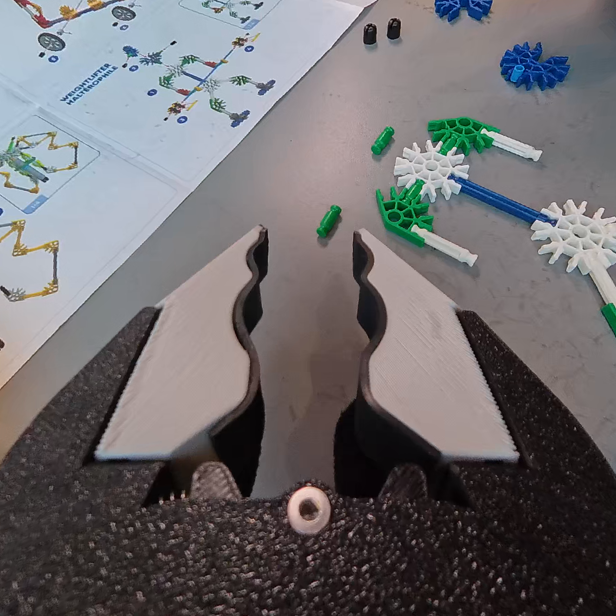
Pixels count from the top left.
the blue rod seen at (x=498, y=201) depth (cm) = 17.9
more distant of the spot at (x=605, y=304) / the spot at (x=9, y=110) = spot at (x=9, y=110)
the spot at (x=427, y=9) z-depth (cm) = 24.6
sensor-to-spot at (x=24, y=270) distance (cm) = 19.8
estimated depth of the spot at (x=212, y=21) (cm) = 26.5
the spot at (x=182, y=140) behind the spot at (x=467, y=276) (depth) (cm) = 5.0
